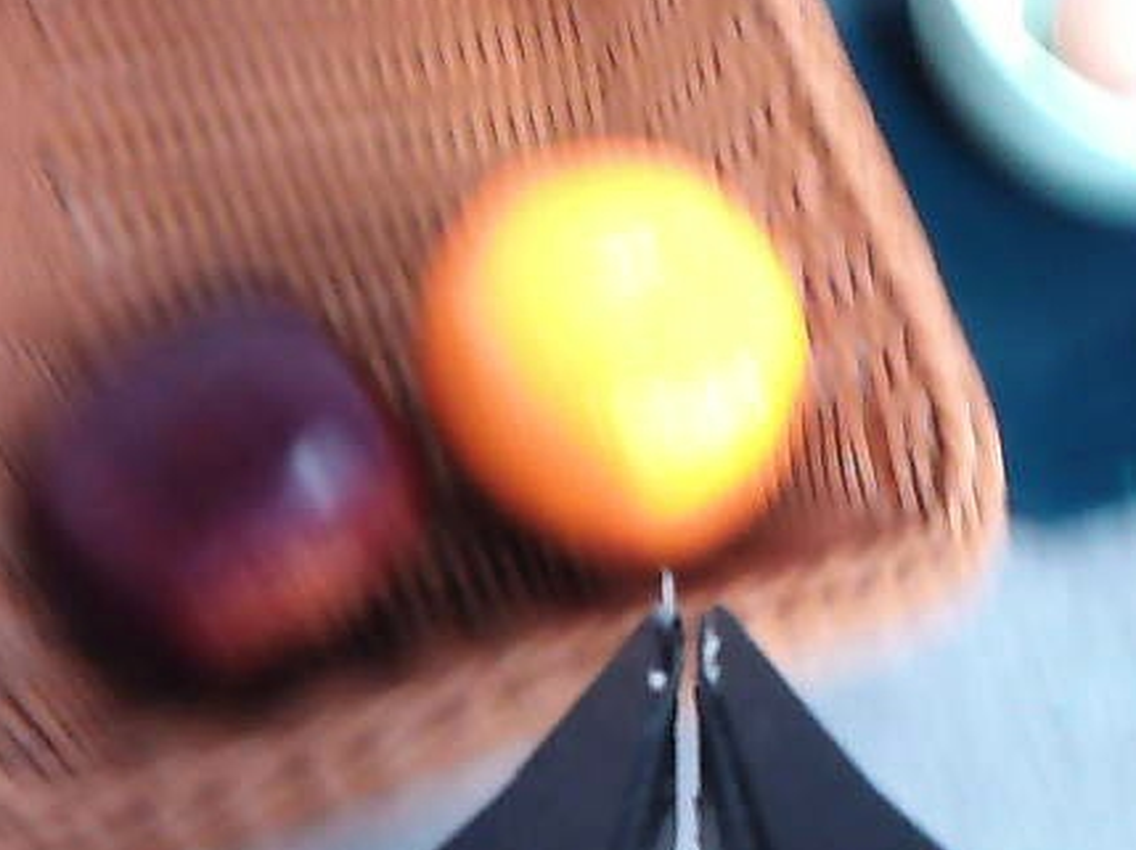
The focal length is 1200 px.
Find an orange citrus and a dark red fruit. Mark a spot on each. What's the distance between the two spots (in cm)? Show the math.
Orange citrus: pixel (615, 345), depth ~ 21.7 cm
Dark red fruit: pixel (231, 491), depth ~ 19.2 cm
Offset in the image plane ~ 6.4 cm
Depth offset = 21.7 - 19.2 = 2.5 cm
Total distance = sqrt(offset in the image plane**2 + depth offset**2) = sqrt(6.4**2 + 2.5**2) = 6.9 cm
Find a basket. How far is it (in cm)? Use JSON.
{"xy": [101, 109], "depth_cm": 27.4}
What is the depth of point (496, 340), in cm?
21.9
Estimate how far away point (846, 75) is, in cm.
26.4
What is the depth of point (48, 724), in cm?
18.9
